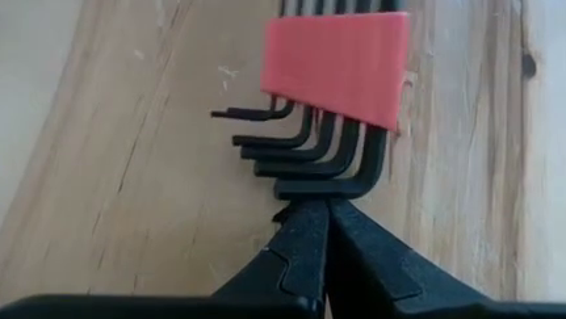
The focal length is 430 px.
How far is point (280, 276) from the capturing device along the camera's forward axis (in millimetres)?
65

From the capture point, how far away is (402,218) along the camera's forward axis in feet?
0.338

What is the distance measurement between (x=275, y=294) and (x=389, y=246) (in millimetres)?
26

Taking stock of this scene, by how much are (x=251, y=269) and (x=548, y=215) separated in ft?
0.306

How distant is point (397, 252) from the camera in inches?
2.89

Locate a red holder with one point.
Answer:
(334, 66)

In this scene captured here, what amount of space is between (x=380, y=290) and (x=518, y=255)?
0.069m

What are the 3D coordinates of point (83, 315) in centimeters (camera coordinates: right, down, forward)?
(-1.7, 1.3, 3.6)

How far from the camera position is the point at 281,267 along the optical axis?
6.8cm

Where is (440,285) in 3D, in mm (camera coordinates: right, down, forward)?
(23, 18, 62)

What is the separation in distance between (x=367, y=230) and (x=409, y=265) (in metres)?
0.015

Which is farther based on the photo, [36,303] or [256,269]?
[256,269]

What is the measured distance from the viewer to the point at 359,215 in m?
0.090

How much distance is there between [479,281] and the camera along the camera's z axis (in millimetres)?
110

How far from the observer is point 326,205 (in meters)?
0.098

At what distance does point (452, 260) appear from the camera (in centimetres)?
10.9

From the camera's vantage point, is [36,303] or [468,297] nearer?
[36,303]
